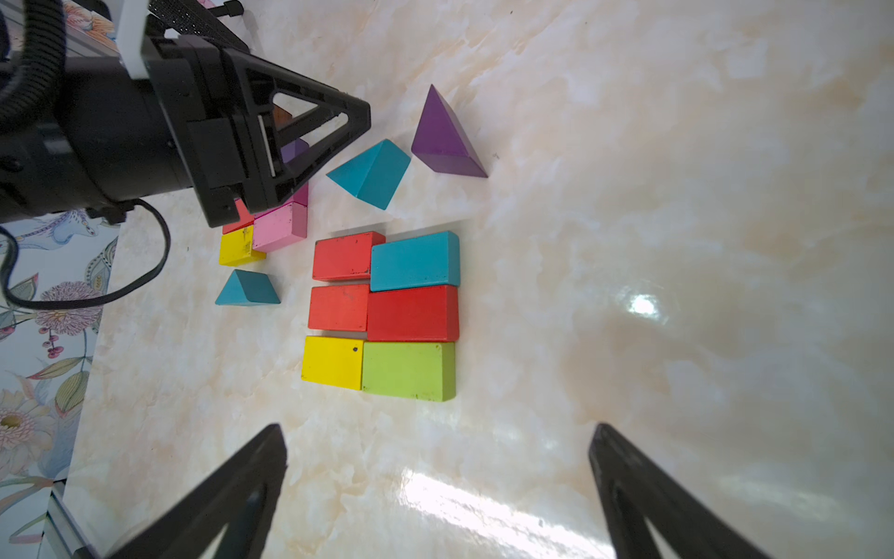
please estimate depth for the yellow brick at pixel (x=333, y=356)
I need it in mm. Tell me briefly.

Close to 219 mm.

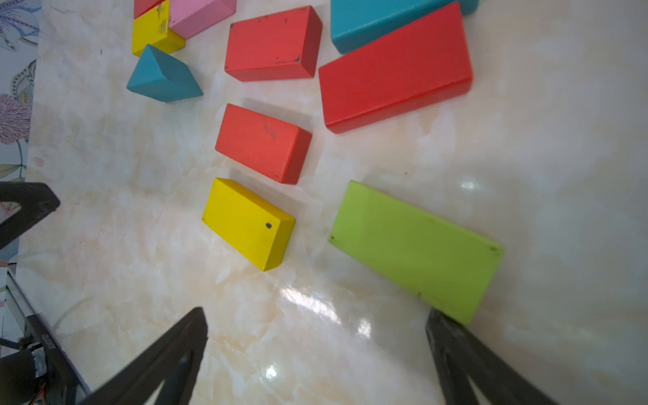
please estimate depth for the teal brick at pixel (x=163, y=79)
I need it in mm. Tell me briefly.

Close to 160 mm.

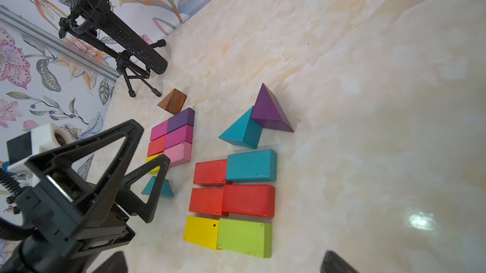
please estimate depth for the brown triangle at pixel (x=171, y=104)
I need it in mm. Tell me briefly.

Close to 374 mm.

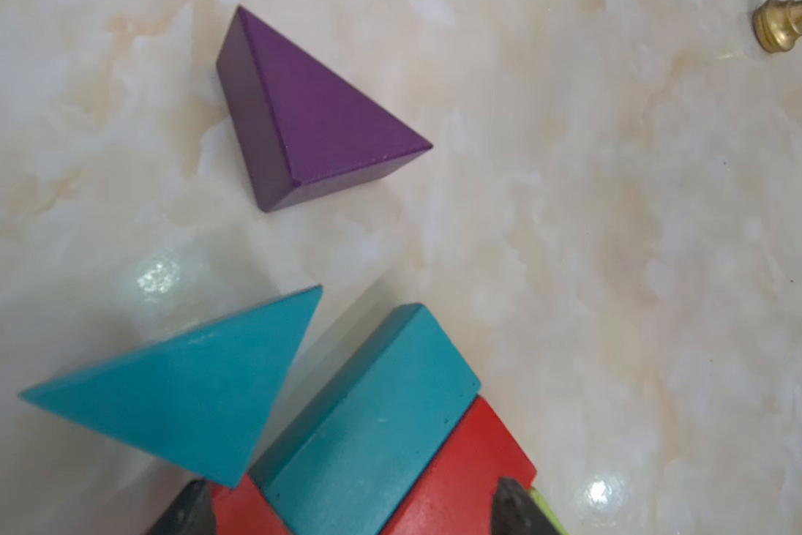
please estimate depth for the purple triangle
I need it in mm. Tell me briefly.

Close to 114 mm.

